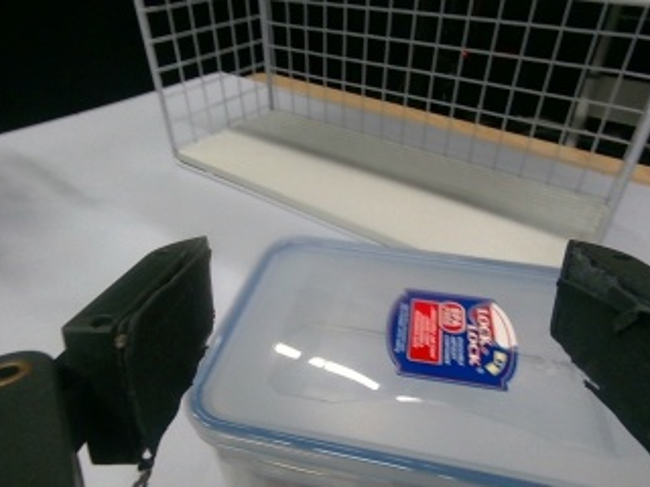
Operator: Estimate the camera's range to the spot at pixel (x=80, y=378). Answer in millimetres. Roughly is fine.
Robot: Approximately 66 mm
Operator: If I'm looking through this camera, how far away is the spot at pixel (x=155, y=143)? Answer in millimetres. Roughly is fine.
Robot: Approximately 520 mm
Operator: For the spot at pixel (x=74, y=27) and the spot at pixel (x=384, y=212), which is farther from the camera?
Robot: The spot at pixel (x=74, y=27)
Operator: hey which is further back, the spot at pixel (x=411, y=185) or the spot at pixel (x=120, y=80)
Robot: The spot at pixel (x=120, y=80)
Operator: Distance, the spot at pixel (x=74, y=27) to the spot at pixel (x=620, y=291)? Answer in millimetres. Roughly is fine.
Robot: Approximately 681 mm
